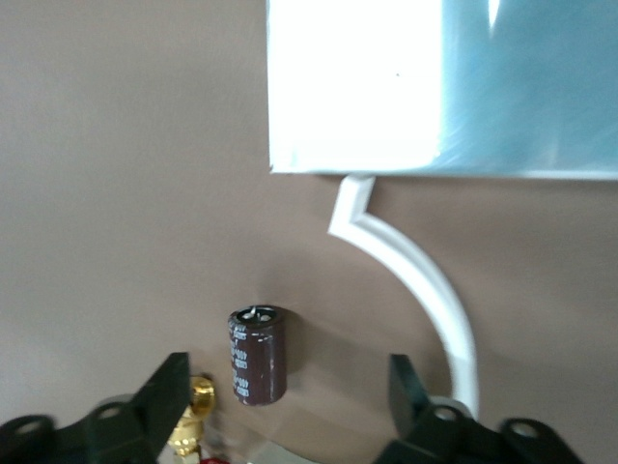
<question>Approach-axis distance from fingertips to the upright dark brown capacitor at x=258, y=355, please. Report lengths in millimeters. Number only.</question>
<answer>18</answer>
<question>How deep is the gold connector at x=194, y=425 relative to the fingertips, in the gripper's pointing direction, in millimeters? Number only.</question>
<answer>58</answer>
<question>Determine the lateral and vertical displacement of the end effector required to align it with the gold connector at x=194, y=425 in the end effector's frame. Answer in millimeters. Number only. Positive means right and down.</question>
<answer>(-62, 59)</answer>
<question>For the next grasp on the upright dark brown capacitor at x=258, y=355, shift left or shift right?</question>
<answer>left</answer>
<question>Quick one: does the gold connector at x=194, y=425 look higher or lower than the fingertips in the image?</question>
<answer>lower</answer>
